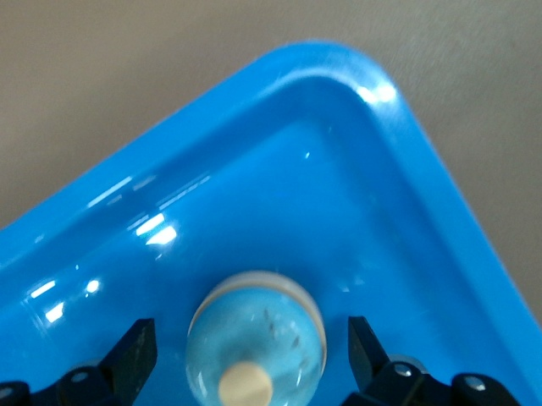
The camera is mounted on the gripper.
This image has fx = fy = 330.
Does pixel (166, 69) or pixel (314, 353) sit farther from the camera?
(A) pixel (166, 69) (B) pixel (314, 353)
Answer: (A) pixel (166, 69)
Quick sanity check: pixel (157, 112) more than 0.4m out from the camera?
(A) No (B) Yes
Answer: (A) No
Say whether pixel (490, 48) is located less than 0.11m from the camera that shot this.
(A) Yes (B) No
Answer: (B) No
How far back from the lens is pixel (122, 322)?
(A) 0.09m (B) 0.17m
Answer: (B) 0.17m
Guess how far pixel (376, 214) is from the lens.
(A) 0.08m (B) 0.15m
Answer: (B) 0.15m
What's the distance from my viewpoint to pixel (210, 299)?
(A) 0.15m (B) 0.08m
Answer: (A) 0.15m
